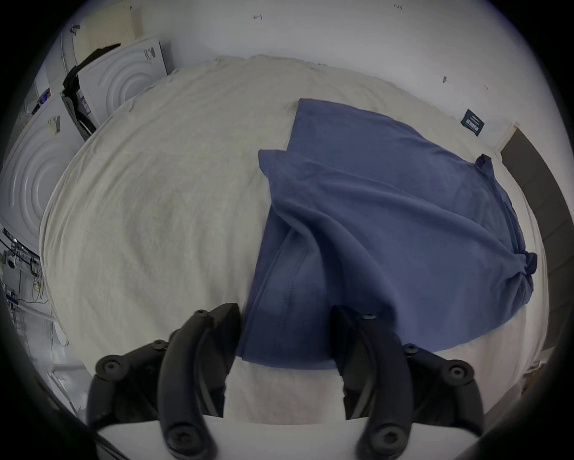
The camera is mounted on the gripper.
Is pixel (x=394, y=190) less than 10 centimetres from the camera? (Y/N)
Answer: N
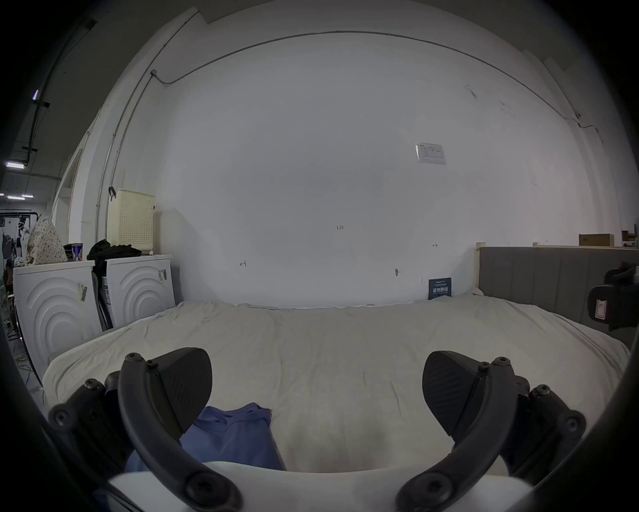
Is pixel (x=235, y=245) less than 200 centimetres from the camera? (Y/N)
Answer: Y
